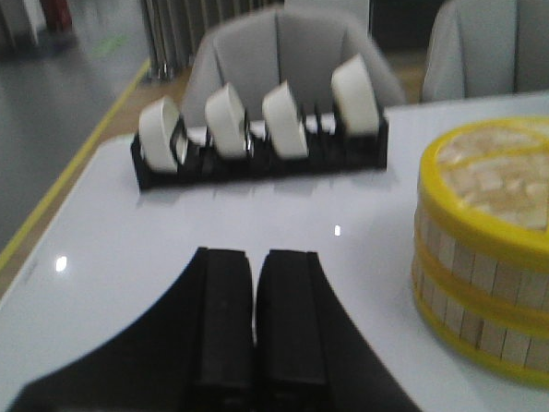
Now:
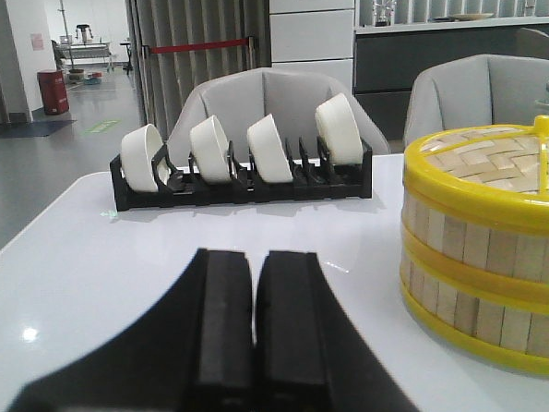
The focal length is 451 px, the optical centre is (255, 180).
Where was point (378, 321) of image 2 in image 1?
[390, 322]
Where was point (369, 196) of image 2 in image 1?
[384, 169]
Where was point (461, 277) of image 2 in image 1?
[468, 297]
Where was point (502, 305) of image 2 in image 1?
[504, 327]
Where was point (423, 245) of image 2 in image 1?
[433, 260]
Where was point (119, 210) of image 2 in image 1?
[141, 188]
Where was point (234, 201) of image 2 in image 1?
[252, 176]
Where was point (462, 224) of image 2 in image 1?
[472, 254]
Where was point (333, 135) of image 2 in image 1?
[349, 107]
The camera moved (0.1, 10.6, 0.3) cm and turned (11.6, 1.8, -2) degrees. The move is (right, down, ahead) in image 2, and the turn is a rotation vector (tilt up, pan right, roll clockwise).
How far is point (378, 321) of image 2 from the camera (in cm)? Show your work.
Same point in image 1: (390, 322)
Lens distortion: small
Without the rotation = (390, 322) rotated by (-11.6, -1.8, 2) degrees = (379, 434)
Parallax in y = 434 − 321 = 113 px
Pixels from centre = 434 − 180 = 254 px
Depth = (focal length × move down − pixels from centre × move ahead) ÷ parallax = (451 × 10.6 − 254 × 0.3) ÷ 113 = (4780.6 − 76.2) ÷ 113 = 4704.4 ÷ 113 = 41.6 cm
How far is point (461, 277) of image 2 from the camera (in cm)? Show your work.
Same point in image 1: (468, 297)
Lens distortion: small
Without the rotation = (468, 297) rotated by (-11.6, -1.8, 2) degrees = (461, 407)
Parallax in y = 407 − 277 = 130 px
Pixels from centre = 407 − 180 = 227 px
Depth = (focal length × move down − pixels from centre × move ahead) ÷ parallax = (451 × 10.6 − 227 × 0.3) ÷ 130 = (4780.6 − 68.1) ÷ 130 = 4712.5 ÷ 130 = 36.2 cm
